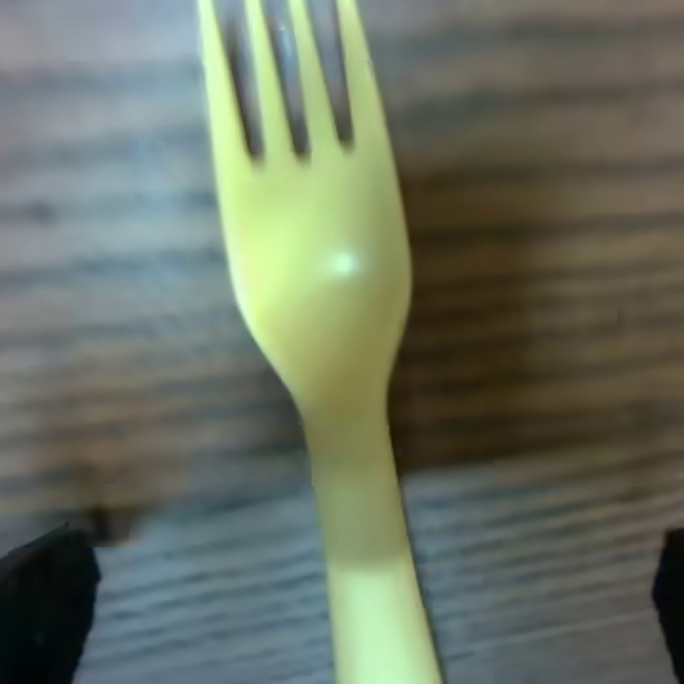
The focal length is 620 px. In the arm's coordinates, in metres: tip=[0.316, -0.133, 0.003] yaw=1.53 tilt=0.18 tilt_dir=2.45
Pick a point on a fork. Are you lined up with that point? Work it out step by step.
Fork: pixel (310, 206)
Going straight down, the gripper lands at: (365, 561)
Error right in the picture ≈ -0.007 m
Error up in the picture ≈ 0.055 m
Picture right, in the arm's axes = (cos(yaw), sin(yaw)) = (cos(1.53), sin(1.53)) = (0.041, 0.999)
Picture up, in the arm's axes = (-sin(yaw), cos(yaw)) = (-0.999, 0.041)
Move = error right × picture right + error up × picture up = -0.007 × (0.041, 0.999) + 0.055 × (-0.999, 0.041) = (-0.055, -0.005) m
Goal = tip + move = (0.316, -0.133) + (-0.055, -0.005) = (0.261, -0.138) m
Distance to move = √((-0.055)² + (-0.005)²) = 0.055 m
Lined up (within 0.02 m)? 0.055 ≥ 0.02, so no
